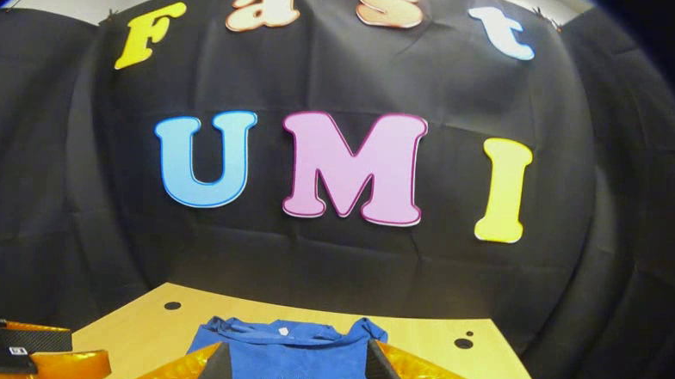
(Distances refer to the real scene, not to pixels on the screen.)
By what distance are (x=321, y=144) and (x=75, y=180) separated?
940 millimetres

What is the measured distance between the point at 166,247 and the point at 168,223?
10.3 centimetres

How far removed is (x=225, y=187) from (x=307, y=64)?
447 millimetres

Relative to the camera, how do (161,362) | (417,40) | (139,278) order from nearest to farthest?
(161,362) < (417,40) < (139,278)

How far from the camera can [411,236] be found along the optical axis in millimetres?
686

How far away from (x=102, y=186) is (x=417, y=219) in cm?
111.7

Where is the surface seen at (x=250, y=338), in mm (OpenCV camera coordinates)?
(-198, 392, 528)

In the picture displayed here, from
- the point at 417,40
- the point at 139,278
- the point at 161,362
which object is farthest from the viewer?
the point at 139,278

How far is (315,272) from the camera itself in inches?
28.69

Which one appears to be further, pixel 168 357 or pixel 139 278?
pixel 139 278

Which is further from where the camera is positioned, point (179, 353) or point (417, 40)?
point (417, 40)

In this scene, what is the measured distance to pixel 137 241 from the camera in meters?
0.779

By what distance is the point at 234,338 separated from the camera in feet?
1.699

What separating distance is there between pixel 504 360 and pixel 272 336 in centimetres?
61.8

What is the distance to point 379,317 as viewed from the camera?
2.379ft

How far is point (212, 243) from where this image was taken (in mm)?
749

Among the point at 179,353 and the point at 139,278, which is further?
the point at 139,278

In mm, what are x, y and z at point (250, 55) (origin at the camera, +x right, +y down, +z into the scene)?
(-223, -449, 672)

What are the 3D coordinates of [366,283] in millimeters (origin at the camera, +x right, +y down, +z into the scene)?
(86, 291, 718)

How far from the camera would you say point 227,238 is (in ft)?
2.430

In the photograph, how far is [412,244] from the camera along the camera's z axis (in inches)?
27.11

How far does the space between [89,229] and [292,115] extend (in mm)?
919

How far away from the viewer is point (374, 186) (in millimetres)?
679
